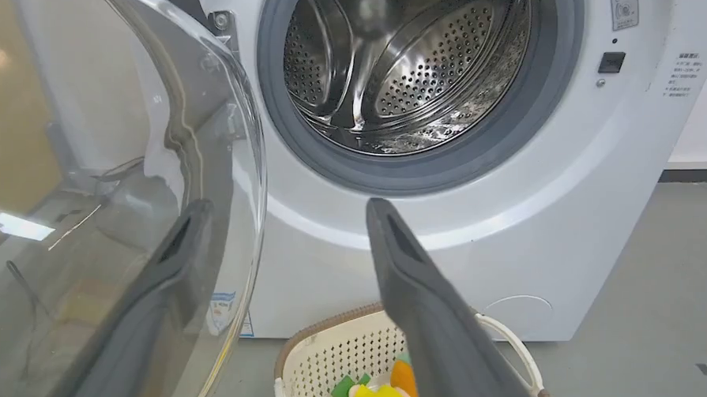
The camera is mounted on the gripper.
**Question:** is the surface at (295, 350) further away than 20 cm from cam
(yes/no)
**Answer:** Yes

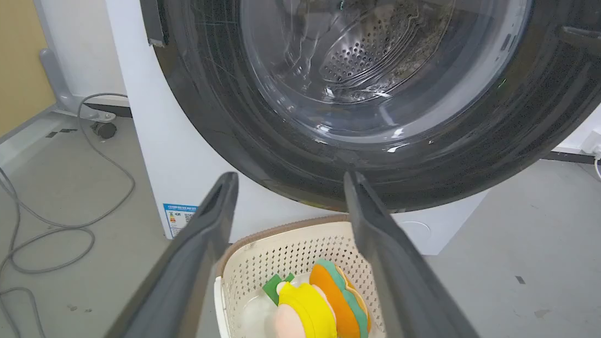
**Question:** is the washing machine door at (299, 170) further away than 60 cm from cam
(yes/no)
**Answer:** No

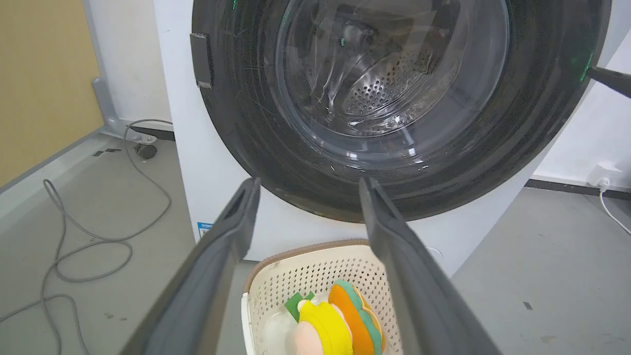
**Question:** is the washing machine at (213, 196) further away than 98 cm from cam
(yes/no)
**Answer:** No

